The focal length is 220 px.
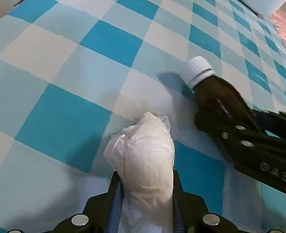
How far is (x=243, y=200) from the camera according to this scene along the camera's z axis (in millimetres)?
182

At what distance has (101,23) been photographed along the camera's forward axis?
0.751 feet

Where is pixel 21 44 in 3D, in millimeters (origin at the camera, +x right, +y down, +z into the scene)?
(-111, -67, 170)

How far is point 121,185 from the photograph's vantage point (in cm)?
10.5

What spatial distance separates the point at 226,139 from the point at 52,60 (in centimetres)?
15.6

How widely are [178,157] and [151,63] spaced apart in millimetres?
104

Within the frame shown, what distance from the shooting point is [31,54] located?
17.0 cm

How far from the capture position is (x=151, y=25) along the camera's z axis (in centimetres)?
26.9

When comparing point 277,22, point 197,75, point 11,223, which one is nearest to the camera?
point 11,223

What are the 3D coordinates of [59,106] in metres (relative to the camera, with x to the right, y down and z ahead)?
(-0.063, -0.008, 0.157)

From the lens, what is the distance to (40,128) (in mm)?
141

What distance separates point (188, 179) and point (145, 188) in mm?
80

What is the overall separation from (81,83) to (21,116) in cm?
5.8

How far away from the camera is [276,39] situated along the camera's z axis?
0.559m

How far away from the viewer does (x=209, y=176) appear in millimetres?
180

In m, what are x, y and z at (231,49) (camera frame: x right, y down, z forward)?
(0.148, -0.114, 0.337)

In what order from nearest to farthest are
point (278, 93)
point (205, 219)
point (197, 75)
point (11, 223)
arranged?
point (205, 219) → point (11, 223) → point (197, 75) → point (278, 93)

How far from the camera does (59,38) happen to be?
7.59 inches

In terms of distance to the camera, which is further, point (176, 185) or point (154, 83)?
point (154, 83)

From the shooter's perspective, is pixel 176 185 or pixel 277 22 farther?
pixel 277 22

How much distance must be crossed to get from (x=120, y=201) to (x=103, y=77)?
0.387ft

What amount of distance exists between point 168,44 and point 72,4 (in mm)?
130
